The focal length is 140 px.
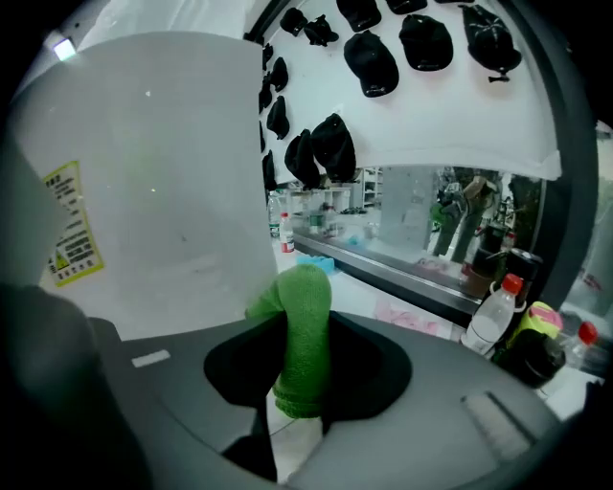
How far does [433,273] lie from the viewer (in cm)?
41.2

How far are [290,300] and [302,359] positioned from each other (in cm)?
4.0

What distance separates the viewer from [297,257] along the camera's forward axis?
25.31 inches

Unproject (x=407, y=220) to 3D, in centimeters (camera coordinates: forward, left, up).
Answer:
(47.5, -37.0, 7.8)

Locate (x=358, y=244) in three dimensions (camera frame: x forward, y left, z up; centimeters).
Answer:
(70.1, -25.3, -1.5)

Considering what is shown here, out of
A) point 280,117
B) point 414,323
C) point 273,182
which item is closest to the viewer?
point 414,323

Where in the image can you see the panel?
(152,164)

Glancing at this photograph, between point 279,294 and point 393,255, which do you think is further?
point 393,255

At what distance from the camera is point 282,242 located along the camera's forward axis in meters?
0.691

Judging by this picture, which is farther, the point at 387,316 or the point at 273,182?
the point at 273,182

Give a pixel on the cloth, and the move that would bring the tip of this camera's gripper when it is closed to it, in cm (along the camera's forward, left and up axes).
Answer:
(304, 322), offset (-2.1, -0.4, 0.2)

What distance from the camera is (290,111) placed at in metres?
0.616

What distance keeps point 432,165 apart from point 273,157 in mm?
880

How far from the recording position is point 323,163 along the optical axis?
494 millimetres

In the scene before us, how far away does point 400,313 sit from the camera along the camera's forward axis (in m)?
0.316

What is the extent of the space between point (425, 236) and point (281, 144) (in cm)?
87.3

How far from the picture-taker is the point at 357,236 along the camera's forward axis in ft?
2.355

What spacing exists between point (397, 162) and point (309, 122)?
44.7 cm

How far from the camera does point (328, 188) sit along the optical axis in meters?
0.694
